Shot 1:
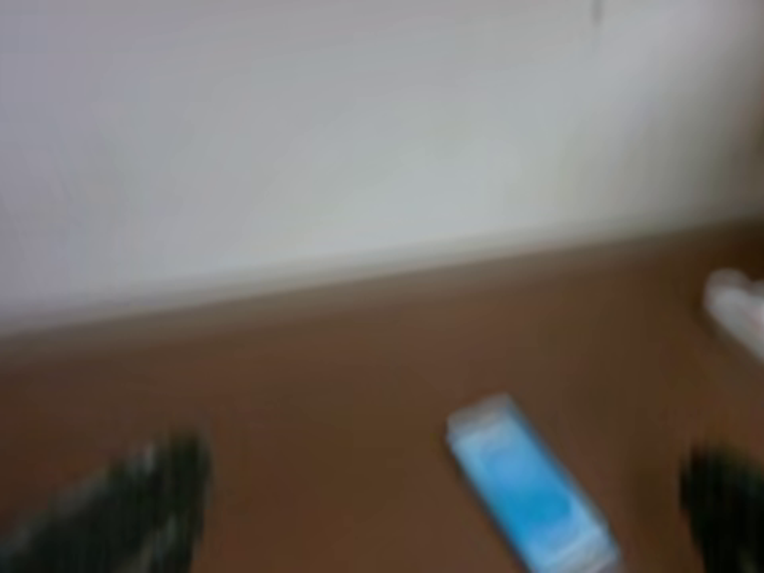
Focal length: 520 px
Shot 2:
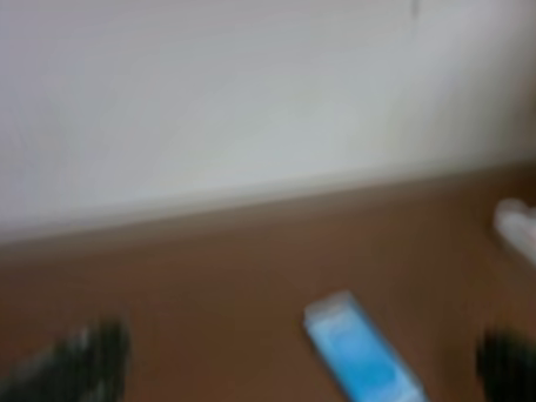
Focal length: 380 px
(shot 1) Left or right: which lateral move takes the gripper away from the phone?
Left
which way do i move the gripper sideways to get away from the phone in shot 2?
Left
